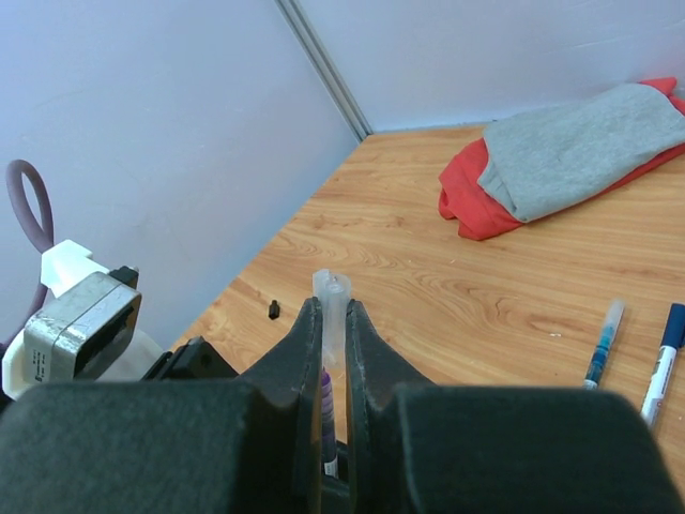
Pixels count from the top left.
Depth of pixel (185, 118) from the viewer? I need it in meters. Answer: It's about 0.758 meters away.
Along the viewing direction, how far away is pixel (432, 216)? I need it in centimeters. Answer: Roughly 61.0 centimeters from the viewpoint.
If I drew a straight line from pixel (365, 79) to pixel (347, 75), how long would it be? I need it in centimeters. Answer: About 5.0 centimeters, straight-line.
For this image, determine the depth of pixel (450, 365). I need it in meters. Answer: Maybe 0.421 meters.
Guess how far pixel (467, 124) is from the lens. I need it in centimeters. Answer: Maybe 77.5 centimeters.
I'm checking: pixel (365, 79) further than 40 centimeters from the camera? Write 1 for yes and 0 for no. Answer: 1
